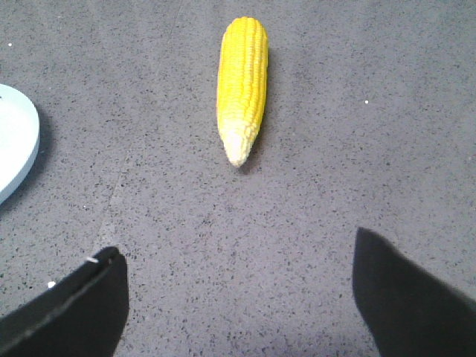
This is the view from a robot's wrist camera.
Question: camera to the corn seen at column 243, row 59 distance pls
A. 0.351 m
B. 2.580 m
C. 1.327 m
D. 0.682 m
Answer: A

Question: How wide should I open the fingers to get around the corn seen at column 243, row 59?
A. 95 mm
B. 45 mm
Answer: B

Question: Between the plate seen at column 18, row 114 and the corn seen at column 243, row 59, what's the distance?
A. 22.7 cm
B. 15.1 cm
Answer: A

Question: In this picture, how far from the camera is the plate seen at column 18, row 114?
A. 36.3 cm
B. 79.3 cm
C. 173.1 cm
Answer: A

